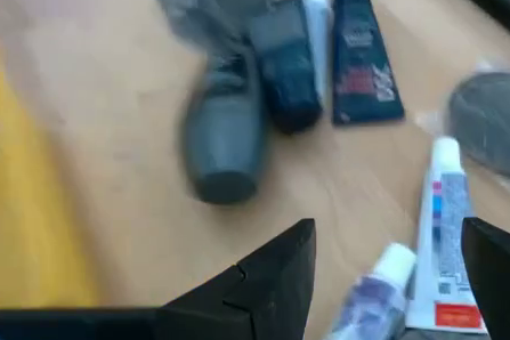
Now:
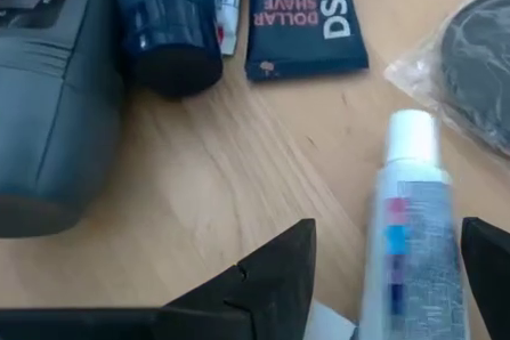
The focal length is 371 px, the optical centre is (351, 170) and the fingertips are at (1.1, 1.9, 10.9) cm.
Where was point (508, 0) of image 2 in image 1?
[489, 79]
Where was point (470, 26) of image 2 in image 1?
[466, 93]
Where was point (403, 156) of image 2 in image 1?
[441, 161]
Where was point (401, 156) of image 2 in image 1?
[439, 161]
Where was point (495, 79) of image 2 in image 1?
[483, 123]
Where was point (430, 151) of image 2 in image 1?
[456, 159]
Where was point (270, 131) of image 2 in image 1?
[348, 155]
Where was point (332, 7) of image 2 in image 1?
[383, 83]
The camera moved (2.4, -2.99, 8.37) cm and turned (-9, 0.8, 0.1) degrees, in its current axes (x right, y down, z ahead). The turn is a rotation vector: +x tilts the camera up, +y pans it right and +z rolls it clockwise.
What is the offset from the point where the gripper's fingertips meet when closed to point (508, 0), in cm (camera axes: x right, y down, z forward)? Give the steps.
In image 1: (489, 79)
Lens distortion: small
Corrected for the turn = (489, 79) rotated by (9, -0.8, -0.1) degrees = (490, 15)
Shift in x = 490 - 508 = -18 px
Pixels from centre = 490 - 351 = 139 px
Depth = (focal length × move right - pixels from centre × move ahead) / shift = (371 × 2.4 - 139 × 8.37) / (-18) = (890.4 - 1163.43) / (-18) = -273.03 / (-18) = 15.2 cm
Right of the camera = (x - centre x) × depth / focal length = (508 - 351) × 15.2 / 371 = 6.4 cm
Down from the camera = (y - centre y) × depth / focal length = (0 - 170) × 15.2 / 371 = -7.0 cm
Offset = (right, down, depth) - fingertips = (6.4, -7.0, 15.2) - (1.1, 1.9, 10.9) = (5.3, -8.9, 4.3) cm
Between the fingers? no
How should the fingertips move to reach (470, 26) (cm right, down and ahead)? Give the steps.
In image 1: (466, 93)
Lens distortion: small
Corrected for the turn = (466, 93) rotated by (9, -0.8, -0.1) degrees = (465, 30)
Shift in x = 465 - 470 = -5 px, too small to triangulate
Depth ≈ 14.6 cm
Right of the camera = (x - centre x) × depth / focal length = (470 - 351) × 14.6 / 371 = 4.7 cm
Down from the camera = (y - centre y) × depth / focal length = (26 - 170) × 14.6 / 371 = -5.7 cm
Offset = (right, down, depth) - fingertips = (4.7, -5.7, 14.6) - (1.1, 1.9, 10.9) = (3.6, -7.6, 3.7) cm
Between the fingers? no
